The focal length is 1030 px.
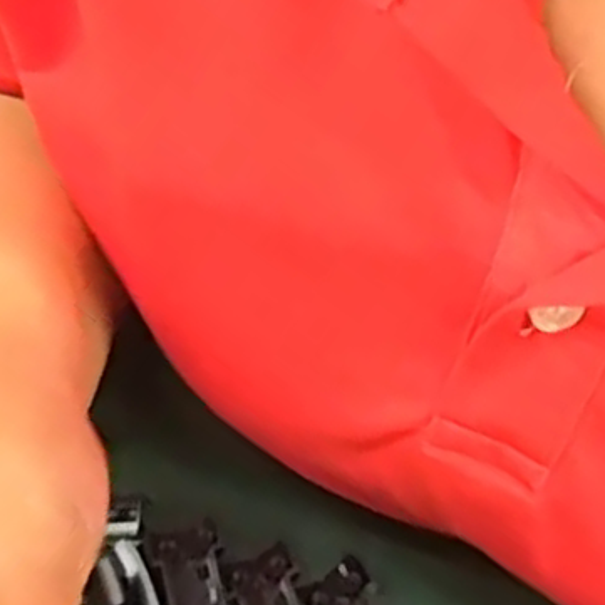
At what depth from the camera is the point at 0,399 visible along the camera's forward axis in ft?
0.64

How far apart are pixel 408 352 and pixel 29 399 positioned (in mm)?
89

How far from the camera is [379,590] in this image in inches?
13.65

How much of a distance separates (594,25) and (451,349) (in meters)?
0.08

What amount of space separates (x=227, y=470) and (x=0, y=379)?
0.18 m

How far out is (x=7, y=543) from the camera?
0.17 m

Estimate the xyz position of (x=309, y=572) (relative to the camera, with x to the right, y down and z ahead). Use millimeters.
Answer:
(2, 89, 353)

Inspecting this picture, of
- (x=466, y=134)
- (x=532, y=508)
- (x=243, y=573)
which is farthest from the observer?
(x=243, y=573)

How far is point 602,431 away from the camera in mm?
231

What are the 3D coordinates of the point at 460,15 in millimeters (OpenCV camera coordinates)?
(29, -53, 188)

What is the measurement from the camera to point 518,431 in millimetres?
240

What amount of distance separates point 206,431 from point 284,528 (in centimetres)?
4.4

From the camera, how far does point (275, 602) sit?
0.34 meters

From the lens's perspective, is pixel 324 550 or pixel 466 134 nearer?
pixel 466 134

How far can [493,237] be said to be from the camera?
0.23 meters

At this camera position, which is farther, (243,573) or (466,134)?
(243,573)

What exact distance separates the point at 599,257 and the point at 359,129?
0.188 feet

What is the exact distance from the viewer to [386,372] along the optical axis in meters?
0.25

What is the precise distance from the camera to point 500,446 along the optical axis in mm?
242

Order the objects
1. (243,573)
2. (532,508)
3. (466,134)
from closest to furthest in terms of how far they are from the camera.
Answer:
1. (466,134)
2. (532,508)
3. (243,573)

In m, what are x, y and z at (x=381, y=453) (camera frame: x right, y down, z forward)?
(0.019, 0.037, 0.261)

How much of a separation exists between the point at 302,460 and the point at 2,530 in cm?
13.0

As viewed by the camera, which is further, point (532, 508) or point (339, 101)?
point (532, 508)
